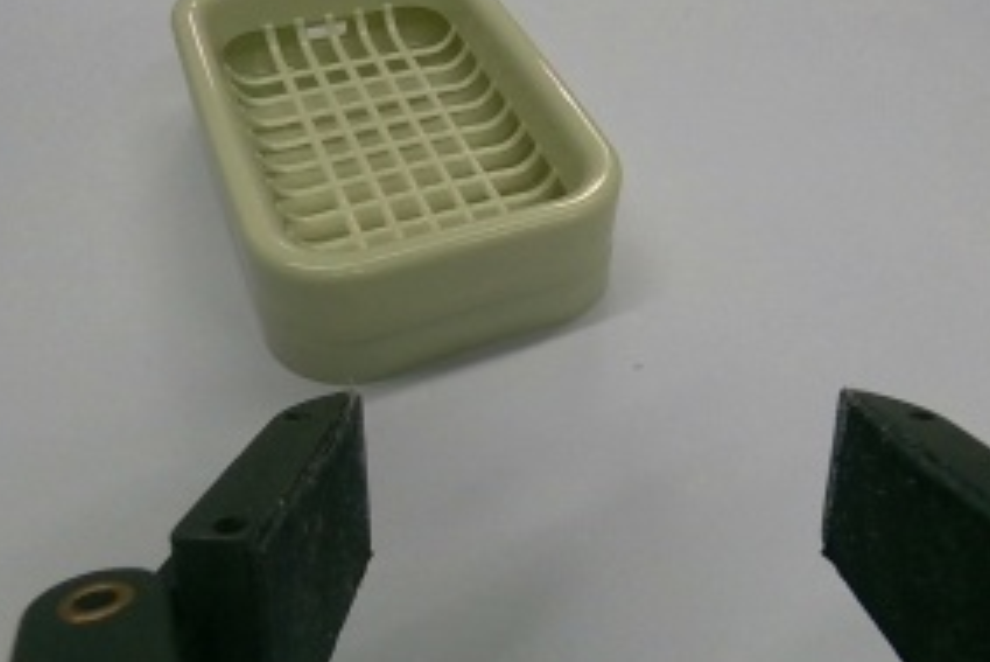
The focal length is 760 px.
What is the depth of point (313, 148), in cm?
19.5
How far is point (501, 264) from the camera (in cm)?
16.2
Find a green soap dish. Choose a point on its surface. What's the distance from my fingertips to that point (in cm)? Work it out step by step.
Where the fingertips would meet: pixel (582, 450), depth ≈ 11.4 cm
Green soap dish: pixel (418, 162), depth ≈ 19.2 cm
Forward = object depth - fingertip depth = 19.2 - 11.4 = 7.8 cm
Right of the fingertips ≈ -3.5 cm
Down from the fingertips ≈ -6.8 cm
Distance = √(forward² + right² + down²) = √(7.8² + (-3.5)² + (-6.8)²) = 10.9 cm
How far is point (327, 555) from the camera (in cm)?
8.5
